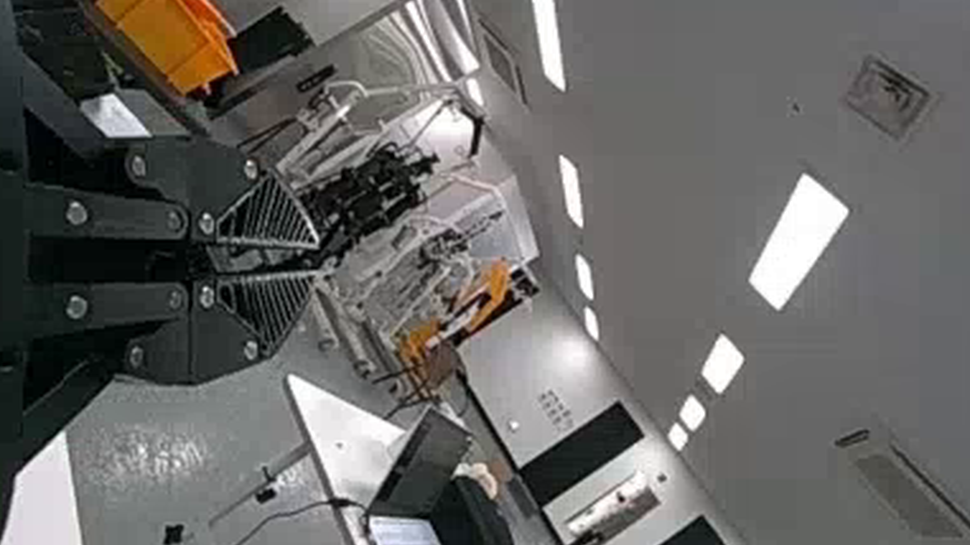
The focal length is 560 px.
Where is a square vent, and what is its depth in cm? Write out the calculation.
Position in the image: (887, 98)
Edges: (857, 77), (918, 118)
Span in pixels = sqrt((918 - 857)**2 + (118 - 77)**2) = 73 px
True span ~ 26.0 cm
Distance = focal length * true span / span in pixels = 560 * 26.0 / 73 = 199.5 cm
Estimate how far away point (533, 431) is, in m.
8.45
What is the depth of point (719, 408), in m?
5.69
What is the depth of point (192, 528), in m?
1.11
